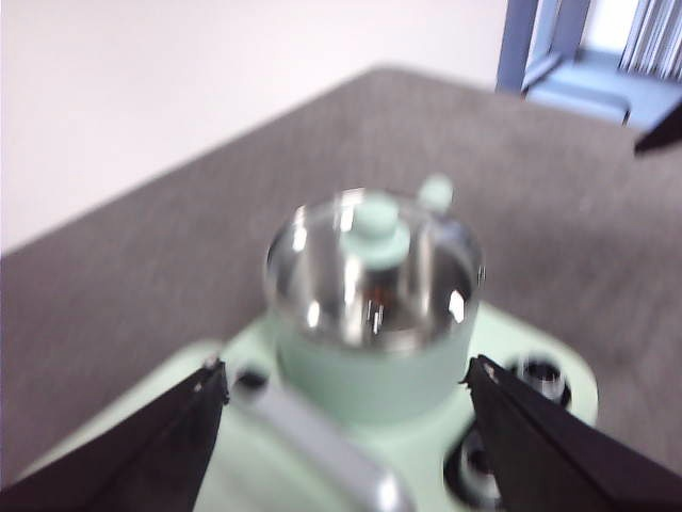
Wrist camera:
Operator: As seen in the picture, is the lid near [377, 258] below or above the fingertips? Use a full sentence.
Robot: The lid near [377, 258] appears above the fingertips in the picture.
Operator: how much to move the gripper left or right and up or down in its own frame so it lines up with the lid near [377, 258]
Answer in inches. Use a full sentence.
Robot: It's 0.8 inches to the right and 2.0 inches down in the gripper's frame.
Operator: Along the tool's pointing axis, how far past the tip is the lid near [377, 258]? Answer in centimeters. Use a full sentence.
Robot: The along-axis distance from the fingertips to the lid near [377, 258] works out to 21.7 centimeters.
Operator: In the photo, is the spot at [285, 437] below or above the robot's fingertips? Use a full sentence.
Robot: The spot at [285, 437] appears below the robot's fingertips in the photo.
